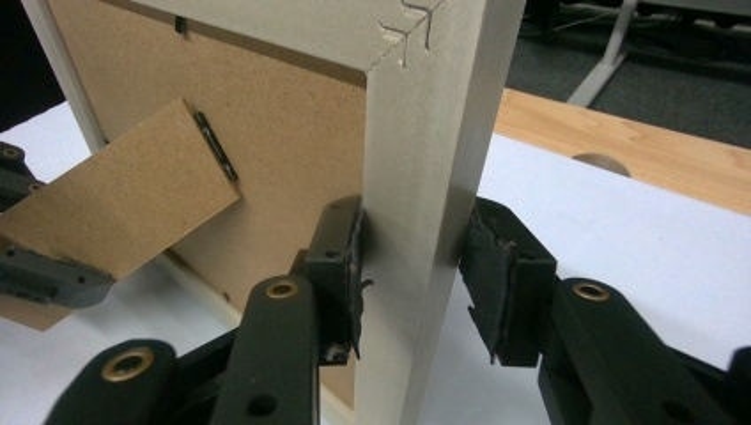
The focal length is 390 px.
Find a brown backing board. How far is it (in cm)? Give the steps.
Position in the image: (123, 206)
Edge pixels: (87, 160), (151, 258)
Span in pixels = √((151 − 87)² + (258 − 160)²) = 117 px
True span ≈ 5.1 cm
Distance from the camera = focal length × true span / span in pixels = 390 × 5.1 / 117 = 17.0 cm
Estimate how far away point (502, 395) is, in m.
0.197
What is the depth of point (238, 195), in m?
0.165
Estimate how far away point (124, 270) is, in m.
0.183
